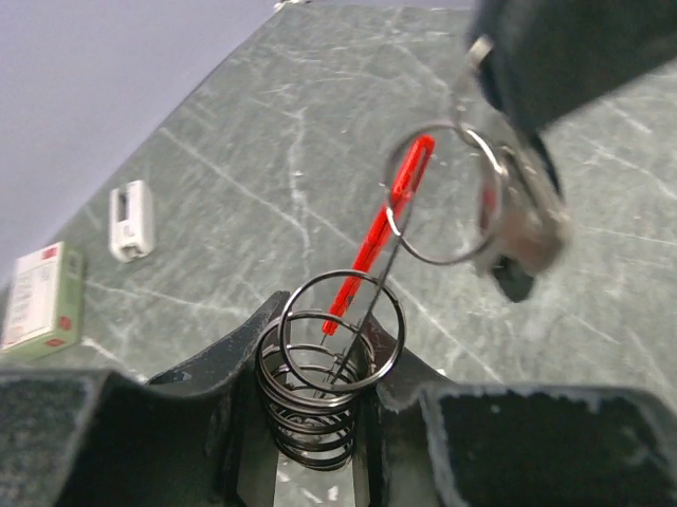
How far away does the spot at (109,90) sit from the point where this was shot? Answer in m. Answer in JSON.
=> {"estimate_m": 0.531}
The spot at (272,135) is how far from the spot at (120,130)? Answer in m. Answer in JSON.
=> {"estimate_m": 0.223}
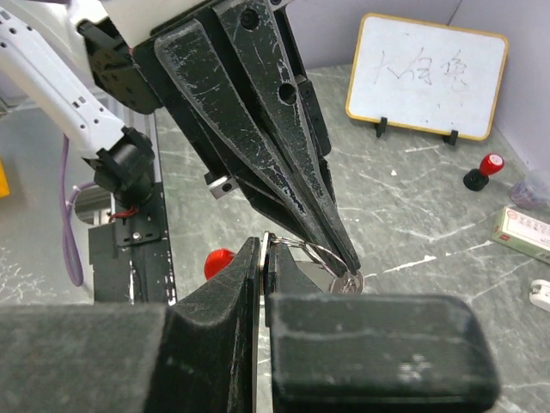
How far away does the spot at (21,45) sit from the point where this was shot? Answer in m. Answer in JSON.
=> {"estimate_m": 0.365}
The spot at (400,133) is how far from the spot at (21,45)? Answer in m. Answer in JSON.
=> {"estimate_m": 0.640}
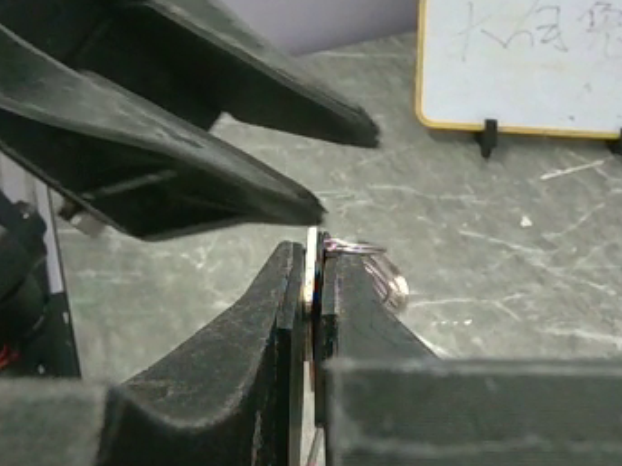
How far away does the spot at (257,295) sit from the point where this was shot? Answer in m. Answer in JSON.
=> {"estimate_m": 0.116}
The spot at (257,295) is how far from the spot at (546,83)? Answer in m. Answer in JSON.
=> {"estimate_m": 0.704}
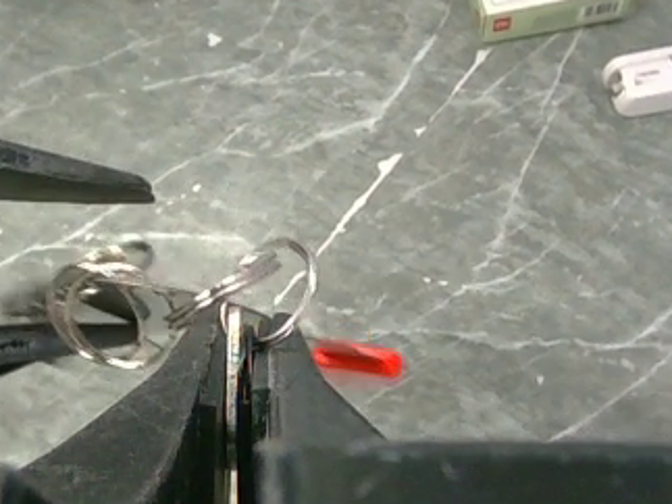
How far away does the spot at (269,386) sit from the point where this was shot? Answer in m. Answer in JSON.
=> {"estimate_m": 0.107}
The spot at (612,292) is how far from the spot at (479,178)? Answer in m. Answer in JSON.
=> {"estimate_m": 0.116}
